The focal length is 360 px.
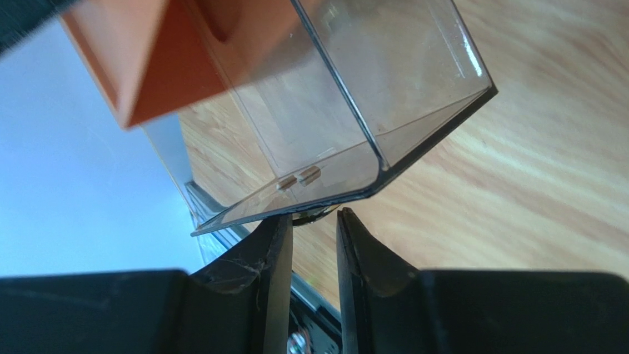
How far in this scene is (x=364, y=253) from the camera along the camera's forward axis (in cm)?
8.9

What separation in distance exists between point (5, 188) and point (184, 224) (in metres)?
0.30

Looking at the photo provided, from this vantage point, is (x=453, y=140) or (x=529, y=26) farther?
(x=453, y=140)

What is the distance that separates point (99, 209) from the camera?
0.59 metres

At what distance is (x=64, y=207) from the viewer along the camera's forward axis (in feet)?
1.80

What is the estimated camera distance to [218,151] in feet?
1.64

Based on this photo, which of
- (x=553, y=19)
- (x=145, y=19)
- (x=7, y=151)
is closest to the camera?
(x=145, y=19)

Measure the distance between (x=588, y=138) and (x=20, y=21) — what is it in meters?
0.26

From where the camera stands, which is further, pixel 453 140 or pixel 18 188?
pixel 18 188

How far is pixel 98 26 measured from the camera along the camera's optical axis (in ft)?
0.52

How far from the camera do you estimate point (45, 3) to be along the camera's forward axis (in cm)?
14.7

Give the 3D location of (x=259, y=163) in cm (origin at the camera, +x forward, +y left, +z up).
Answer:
(42.4, 6.4, 1.7)

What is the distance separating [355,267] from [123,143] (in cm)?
57.2

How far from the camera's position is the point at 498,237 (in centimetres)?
22.7

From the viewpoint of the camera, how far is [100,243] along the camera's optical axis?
618 millimetres

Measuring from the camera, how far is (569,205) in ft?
0.61

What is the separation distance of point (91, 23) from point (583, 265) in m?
0.28

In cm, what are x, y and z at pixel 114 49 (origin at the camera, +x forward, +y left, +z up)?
(15.3, 8.6, 5.5)

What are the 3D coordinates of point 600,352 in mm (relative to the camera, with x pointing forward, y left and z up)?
(29, -24, -15)

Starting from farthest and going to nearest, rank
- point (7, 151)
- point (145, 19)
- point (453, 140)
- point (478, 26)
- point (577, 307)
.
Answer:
point (7, 151), point (453, 140), point (478, 26), point (145, 19), point (577, 307)

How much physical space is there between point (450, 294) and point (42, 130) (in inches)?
23.21

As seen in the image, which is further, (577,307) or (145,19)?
(145,19)

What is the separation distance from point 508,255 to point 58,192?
0.59m
